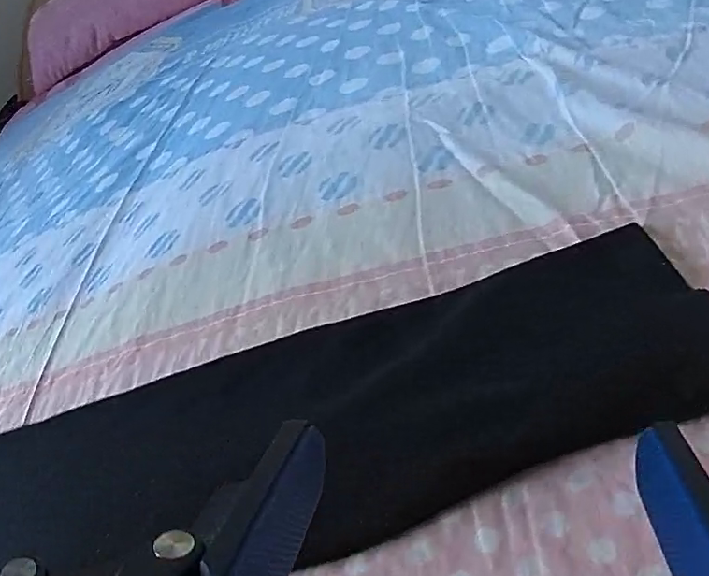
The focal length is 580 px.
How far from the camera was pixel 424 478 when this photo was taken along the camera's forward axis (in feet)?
0.679

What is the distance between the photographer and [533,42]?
477 mm

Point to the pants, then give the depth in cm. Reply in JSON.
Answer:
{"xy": [378, 385], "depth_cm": 25.5}

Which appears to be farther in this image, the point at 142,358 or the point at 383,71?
the point at 383,71

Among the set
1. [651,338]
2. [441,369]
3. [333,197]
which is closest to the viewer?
[651,338]

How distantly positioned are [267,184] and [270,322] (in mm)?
157

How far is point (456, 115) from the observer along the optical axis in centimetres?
42.5

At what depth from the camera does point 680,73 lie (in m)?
0.365

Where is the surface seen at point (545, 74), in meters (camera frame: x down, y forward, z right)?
(-0.175, 0.426, 0.149)

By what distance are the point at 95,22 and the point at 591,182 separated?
4.376ft

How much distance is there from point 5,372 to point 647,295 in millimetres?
476

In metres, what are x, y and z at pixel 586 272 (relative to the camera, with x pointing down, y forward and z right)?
(-0.007, 0.258, 0.109)

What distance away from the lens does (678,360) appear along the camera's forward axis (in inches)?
7.58

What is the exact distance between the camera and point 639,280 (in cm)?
24.0

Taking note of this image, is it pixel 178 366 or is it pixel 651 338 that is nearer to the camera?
pixel 651 338

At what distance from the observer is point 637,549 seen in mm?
159

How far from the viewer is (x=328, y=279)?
0.337m

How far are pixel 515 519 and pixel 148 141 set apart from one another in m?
0.617
